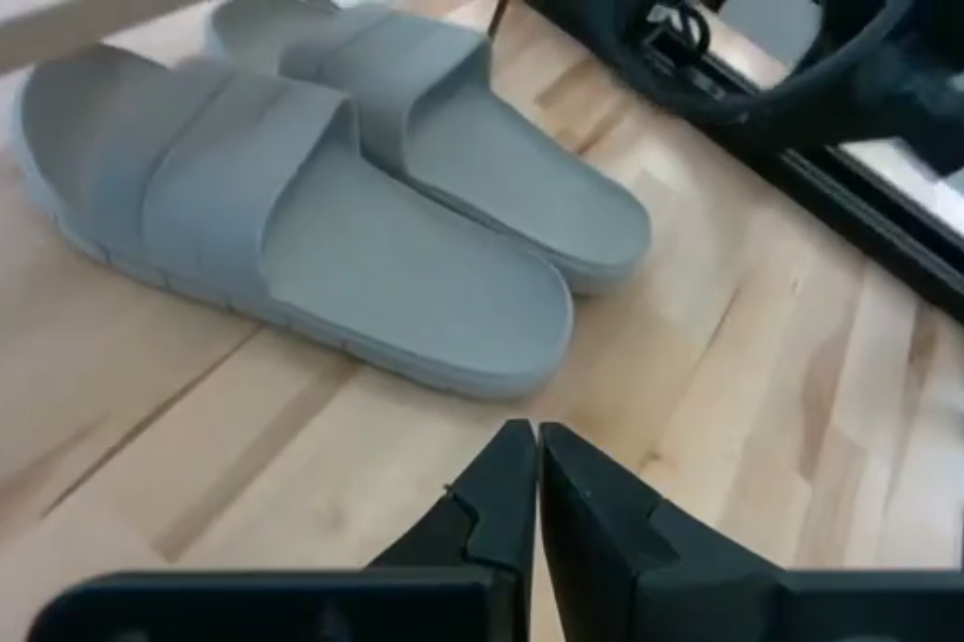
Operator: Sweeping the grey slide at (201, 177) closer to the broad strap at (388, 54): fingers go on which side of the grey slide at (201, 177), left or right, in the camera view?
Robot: left
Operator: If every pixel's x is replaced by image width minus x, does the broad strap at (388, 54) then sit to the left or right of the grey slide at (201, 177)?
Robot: left
